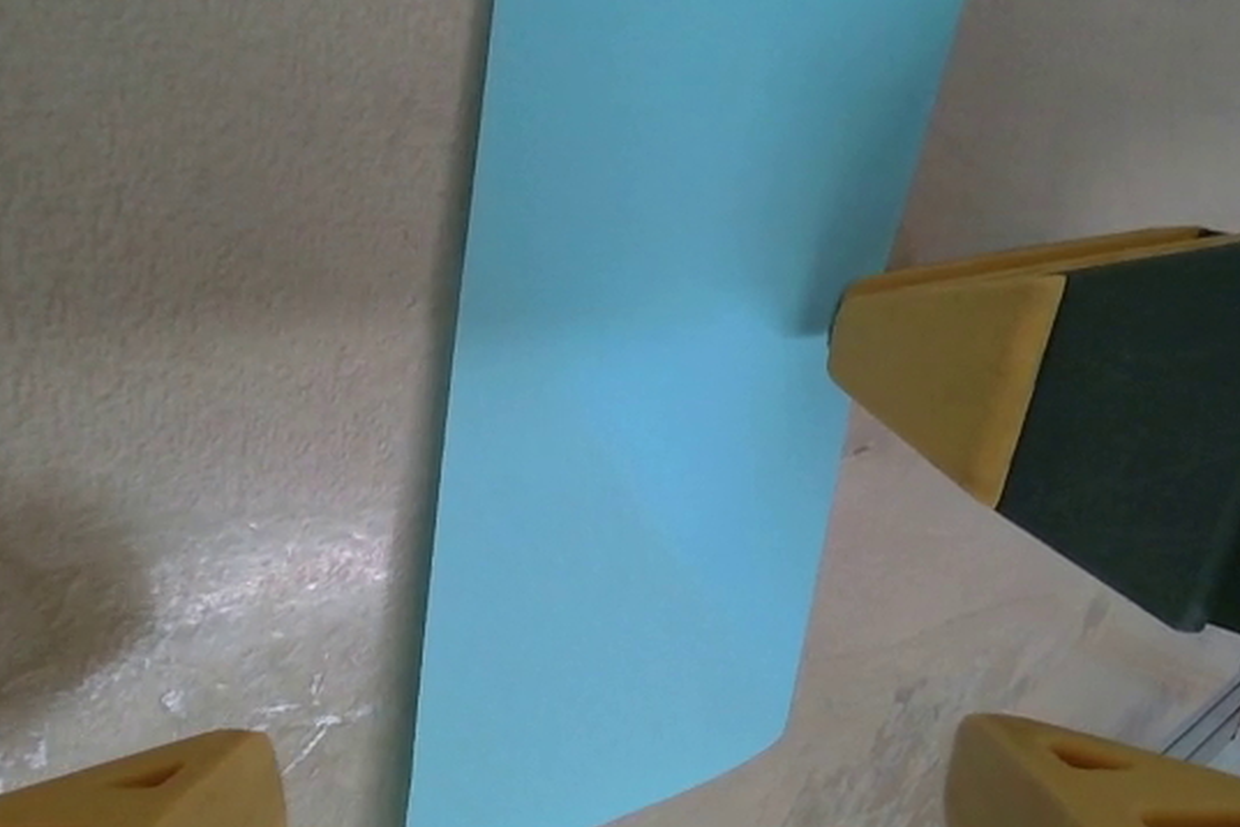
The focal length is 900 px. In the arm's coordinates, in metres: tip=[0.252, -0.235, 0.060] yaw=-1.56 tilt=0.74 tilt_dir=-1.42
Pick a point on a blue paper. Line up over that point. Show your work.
Blue paper: pixel (716, 56)
Going straight down, the gripper lands at: (388, 590)
Error right in the picture ≈ 0.059 m
Error up in the picture ≈ 0.070 m
Picture right, in the arm's axes = (cos(yaw), sin(yaw)) = (cos(-1.56), sin(-1.56)) = (0.011, -1.000)
Picture up, in the arm's axes = (-sin(yaw), cos(yaw)) = (1.000, 0.011)
Move = error right × picture right + error up × picture up = 0.059 × (0.011, -1.000) + 0.070 × (1.000, 0.011) = (0.071, -0.058) m
New position = tip + move = (0.252, -0.235) + (0.071, -0.058) = (0.323, -0.293) m
Distance to move = √(0.071² + (-0.058)²) = 0.092 m
Lined up before the move (within 0.02 m)? 0.092 ≥ 0.02, so no
